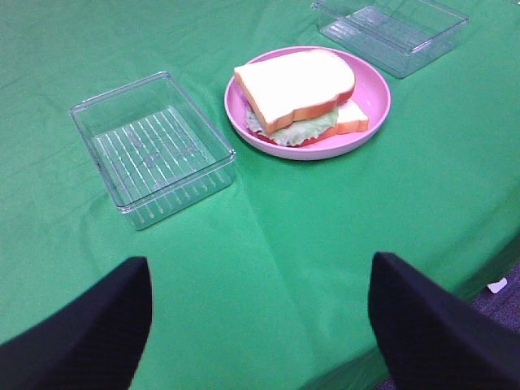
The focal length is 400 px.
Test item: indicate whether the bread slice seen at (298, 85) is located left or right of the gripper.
Right, that's it.
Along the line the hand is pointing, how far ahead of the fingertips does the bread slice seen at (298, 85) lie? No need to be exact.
Around 40 cm forward.
